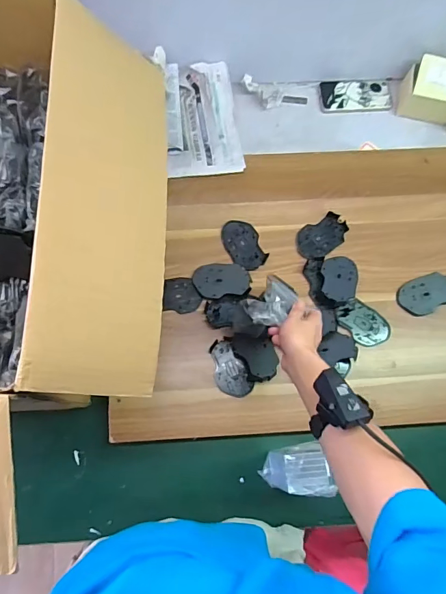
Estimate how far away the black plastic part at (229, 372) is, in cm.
77.4
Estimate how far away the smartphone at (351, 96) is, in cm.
96.2
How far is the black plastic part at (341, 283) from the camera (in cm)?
81.8
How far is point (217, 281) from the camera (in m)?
0.803
